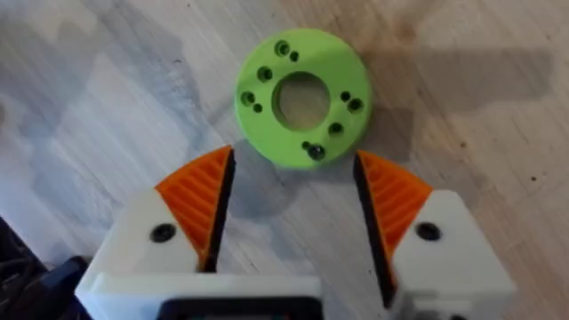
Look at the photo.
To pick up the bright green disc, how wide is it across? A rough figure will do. 0.09 m.
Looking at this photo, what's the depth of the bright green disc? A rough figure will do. 0.20 m.
